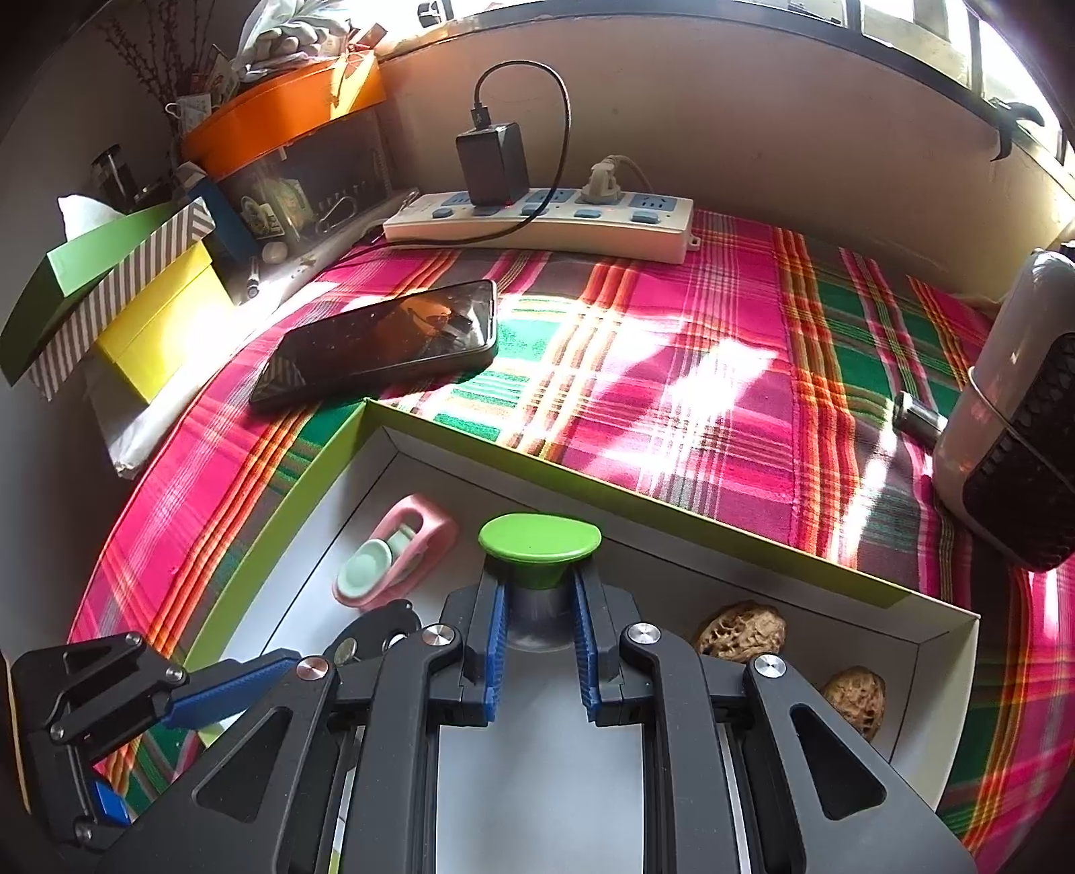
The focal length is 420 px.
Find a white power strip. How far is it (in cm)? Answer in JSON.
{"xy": [639, 226], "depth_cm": 23.7}
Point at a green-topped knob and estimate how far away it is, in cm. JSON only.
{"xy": [539, 544], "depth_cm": 10.3}
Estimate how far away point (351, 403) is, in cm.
20.7
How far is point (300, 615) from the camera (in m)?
0.14
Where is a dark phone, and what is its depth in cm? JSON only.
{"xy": [435, 332], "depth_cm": 21.4}
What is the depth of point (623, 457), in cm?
16.3
